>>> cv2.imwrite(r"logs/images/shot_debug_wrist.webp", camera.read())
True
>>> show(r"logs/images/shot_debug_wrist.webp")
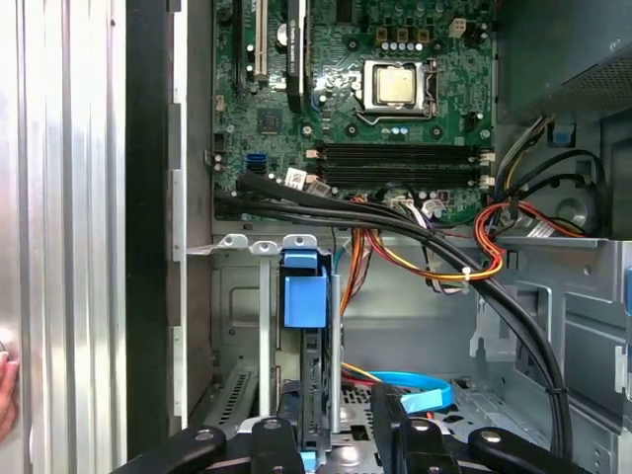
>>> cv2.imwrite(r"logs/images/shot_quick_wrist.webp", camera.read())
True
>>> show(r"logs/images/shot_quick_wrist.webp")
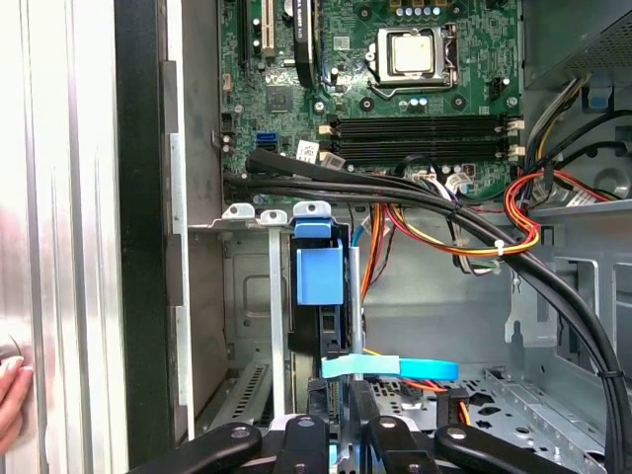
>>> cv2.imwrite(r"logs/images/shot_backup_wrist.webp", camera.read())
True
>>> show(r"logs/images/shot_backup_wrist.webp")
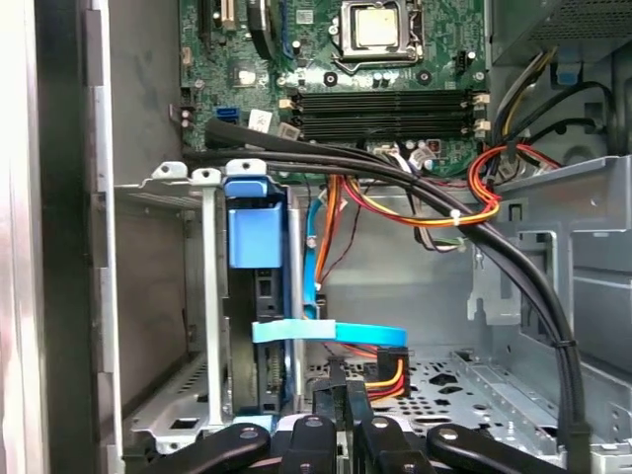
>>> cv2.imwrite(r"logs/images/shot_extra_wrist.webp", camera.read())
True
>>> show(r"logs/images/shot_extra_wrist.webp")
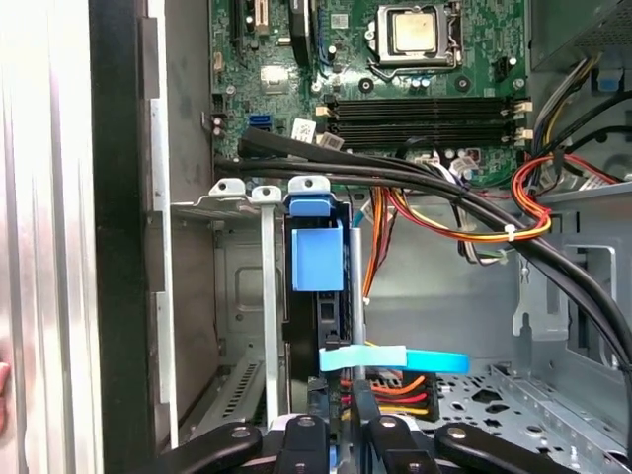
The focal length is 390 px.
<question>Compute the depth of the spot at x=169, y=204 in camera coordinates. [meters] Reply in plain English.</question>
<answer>The depth of the spot at x=169, y=204 is 0.156 m.</answer>
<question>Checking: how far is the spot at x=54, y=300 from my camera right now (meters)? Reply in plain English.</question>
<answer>The z-distance from the camera to the spot at x=54, y=300 is 0.324 m.</answer>
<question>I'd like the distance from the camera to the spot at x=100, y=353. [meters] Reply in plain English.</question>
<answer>In camera coordinates, the spot at x=100, y=353 has a depth of 0.148 m.</answer>
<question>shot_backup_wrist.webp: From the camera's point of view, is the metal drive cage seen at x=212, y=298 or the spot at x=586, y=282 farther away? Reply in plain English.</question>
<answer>Of the spot at x=586, y=282 and the metal drive cage seen at x=212, y=298, the more distant from the viewpoint is the spot at x=586, y=282.</answer>
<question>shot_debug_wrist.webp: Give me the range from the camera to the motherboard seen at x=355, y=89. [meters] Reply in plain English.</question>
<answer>The z-distance from the camera to the motherboard seen at x=355, y=89 is 0.339 m.</answer>
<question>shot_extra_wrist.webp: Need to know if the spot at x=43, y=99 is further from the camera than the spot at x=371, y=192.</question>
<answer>Yes.</answer>
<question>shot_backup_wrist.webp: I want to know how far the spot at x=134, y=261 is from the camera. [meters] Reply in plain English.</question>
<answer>The depth of the spot at x=134, y=261 is 0.235 m.</answer>
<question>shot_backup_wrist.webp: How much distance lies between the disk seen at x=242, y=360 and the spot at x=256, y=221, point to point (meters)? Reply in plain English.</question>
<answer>The disk seen at x=242, y=360 and the spot at x=256, y=221 sit about 0.064 m from each other.</answer>
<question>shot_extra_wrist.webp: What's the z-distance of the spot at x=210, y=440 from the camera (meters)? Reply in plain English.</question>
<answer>Relative to the camera, the spot at x=210, y=440 sits at a depth of 0.097 m.</answer>
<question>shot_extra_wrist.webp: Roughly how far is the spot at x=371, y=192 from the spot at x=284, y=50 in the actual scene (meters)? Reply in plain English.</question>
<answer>Measured point to point, the spot at x=371, y=192 and the spot at x=284, y=50 are 0.141 m apart.</answer>
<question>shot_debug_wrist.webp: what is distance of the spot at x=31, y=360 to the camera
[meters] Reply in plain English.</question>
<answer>The camera is separated from the spot at x=31, y=360 by 0.354 m.</answer>
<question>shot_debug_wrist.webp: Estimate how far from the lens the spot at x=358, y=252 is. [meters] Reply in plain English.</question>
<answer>The z-distance from the camera to the spot at x=358, y=252 is 0.289 m.</answer>
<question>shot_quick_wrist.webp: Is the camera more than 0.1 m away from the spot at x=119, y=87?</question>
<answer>Yes.</answer>
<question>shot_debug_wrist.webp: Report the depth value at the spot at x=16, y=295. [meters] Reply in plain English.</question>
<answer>The spot at x=16, y=295 appears at a camera distance of 0.352 m.</answer>
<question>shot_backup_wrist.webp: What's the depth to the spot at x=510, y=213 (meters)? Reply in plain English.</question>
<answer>The estimated depth of the spot at x=510, y=213 from the camera is 0.280 m.</answer>
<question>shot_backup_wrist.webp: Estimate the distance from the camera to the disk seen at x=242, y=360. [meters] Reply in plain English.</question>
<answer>The disk seen at x=242, y=360 lies at roughly 0.178 m from the camera.</answer>
